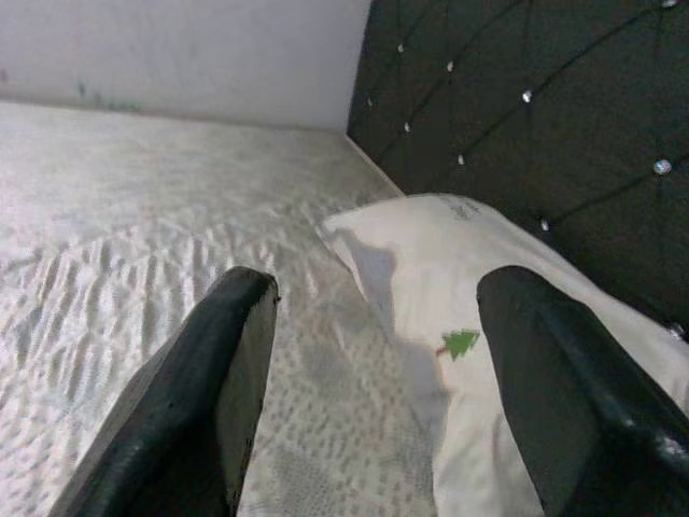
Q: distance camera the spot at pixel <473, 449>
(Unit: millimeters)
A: 459
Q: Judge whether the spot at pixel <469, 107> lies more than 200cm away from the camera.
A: No.
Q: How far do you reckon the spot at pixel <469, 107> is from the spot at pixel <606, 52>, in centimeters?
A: 29.9
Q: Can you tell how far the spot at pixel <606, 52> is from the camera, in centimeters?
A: 66.6
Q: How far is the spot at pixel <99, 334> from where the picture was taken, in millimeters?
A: 579
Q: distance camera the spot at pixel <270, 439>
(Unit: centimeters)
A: 49.9
